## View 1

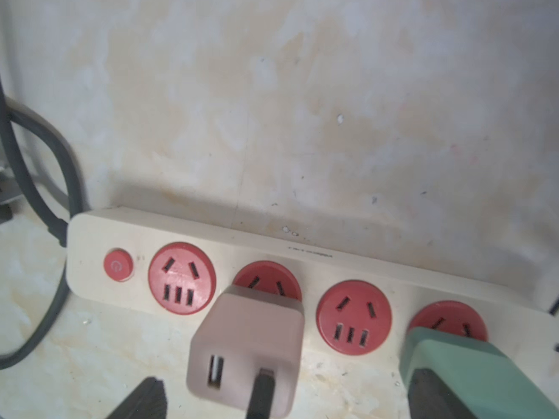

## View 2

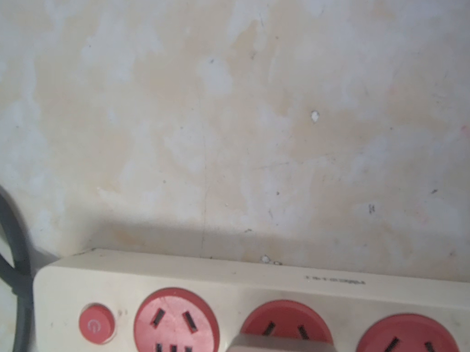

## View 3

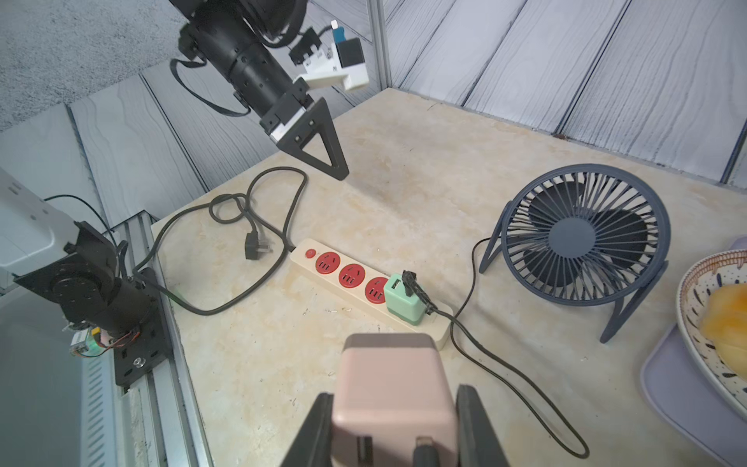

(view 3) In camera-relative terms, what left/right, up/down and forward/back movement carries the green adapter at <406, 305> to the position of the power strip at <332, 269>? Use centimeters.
left: 8.7 cm, up: 2.7 cm, forward: 8.7 cm
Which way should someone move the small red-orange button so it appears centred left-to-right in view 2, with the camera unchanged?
right
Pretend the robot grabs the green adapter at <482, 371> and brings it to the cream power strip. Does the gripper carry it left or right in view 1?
left
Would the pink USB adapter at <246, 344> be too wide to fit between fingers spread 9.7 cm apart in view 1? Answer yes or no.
no
